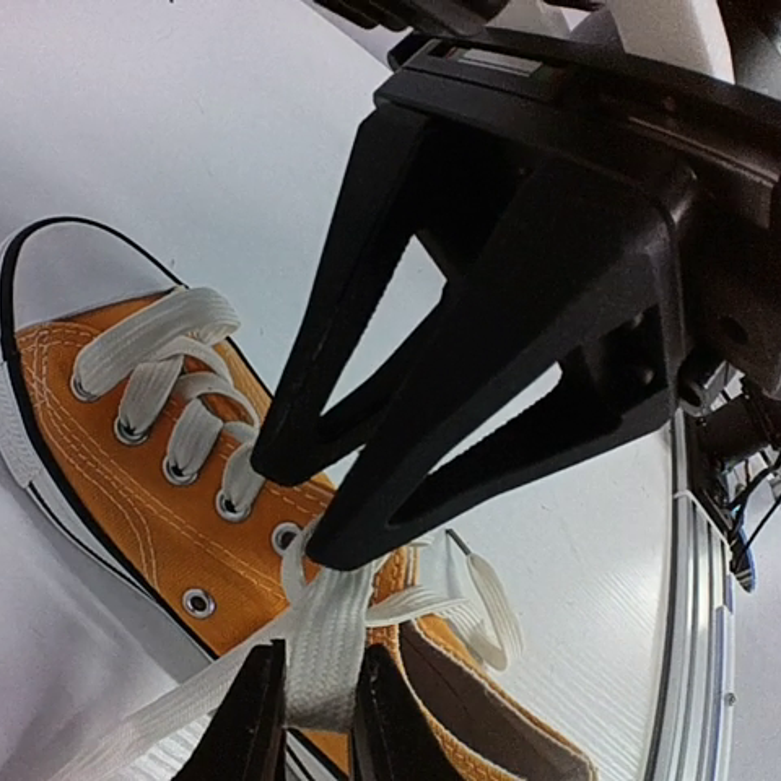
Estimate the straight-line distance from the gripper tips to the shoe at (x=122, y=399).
About 8.5 cm.
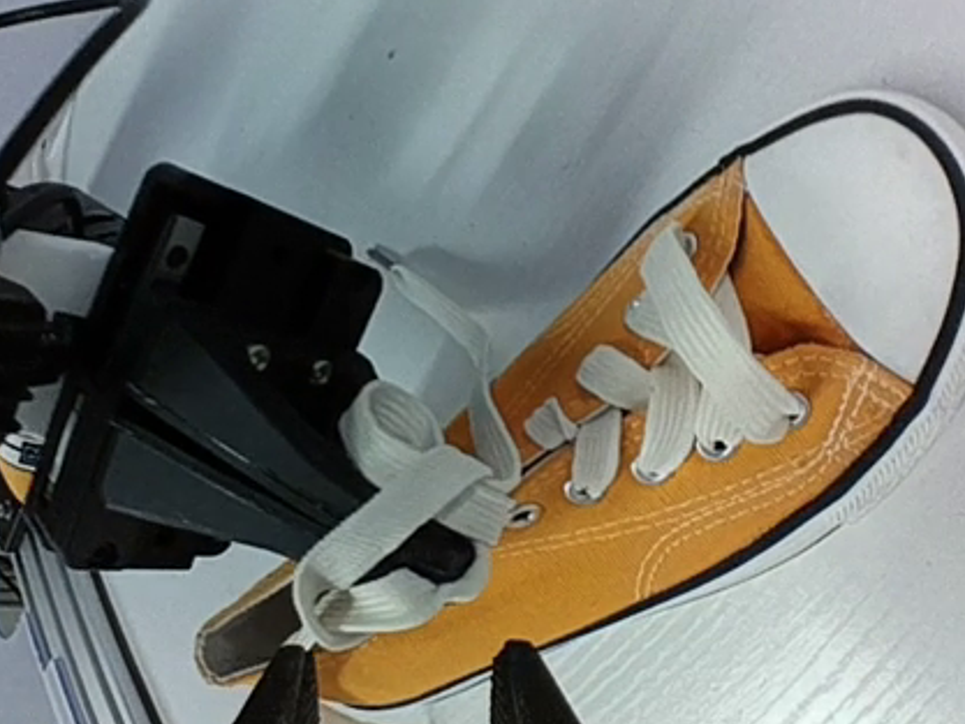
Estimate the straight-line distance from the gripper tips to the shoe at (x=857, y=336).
About 11.1 cm.
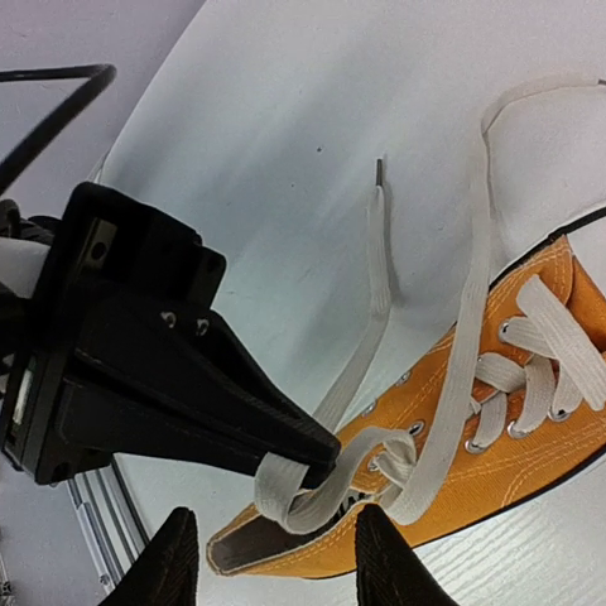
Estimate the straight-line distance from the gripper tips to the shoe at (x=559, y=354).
About 9.8 cm.
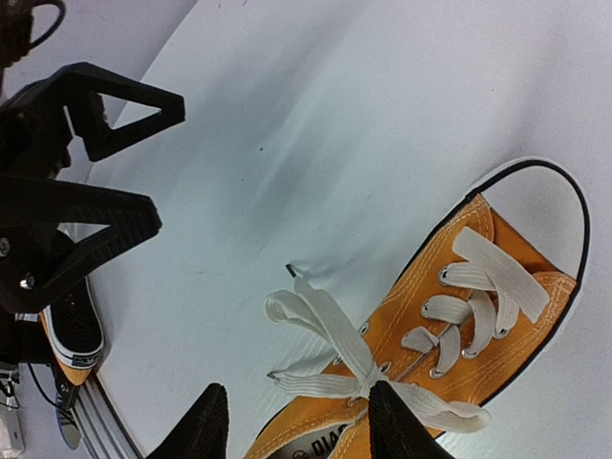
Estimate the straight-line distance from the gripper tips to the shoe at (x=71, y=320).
About 35.1 cm.
